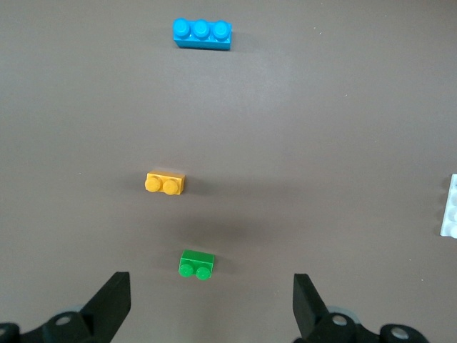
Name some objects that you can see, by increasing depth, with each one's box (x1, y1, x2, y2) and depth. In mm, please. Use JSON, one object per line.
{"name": "blue toy brick", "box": [173, 18, 231, 50], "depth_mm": 437}
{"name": "yellow toy brick", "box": [145, 170, 185, 195], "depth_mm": 482}
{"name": "green toy brick", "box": [179, 250, 215, 280], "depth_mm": 525}

